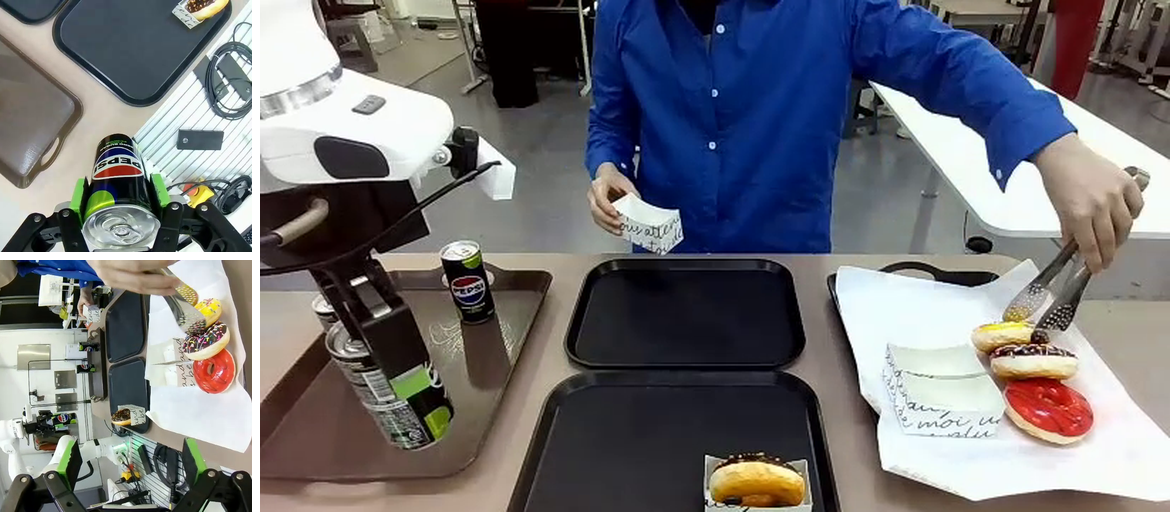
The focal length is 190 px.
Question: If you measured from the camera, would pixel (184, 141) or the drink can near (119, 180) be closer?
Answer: The drink can near (119, 180)

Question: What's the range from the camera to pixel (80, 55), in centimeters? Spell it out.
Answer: Thirty-five centimetres

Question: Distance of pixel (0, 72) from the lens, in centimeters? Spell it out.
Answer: Thirty-five centimetres

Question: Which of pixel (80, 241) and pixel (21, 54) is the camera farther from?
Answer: Pixel (21, 54)

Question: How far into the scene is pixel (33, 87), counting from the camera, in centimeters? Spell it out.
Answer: Thirty-seven centimetres

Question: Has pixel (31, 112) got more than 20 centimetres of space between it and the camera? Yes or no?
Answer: Yes

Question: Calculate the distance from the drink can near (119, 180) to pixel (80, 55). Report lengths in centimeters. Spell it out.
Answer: Thirty centimetres

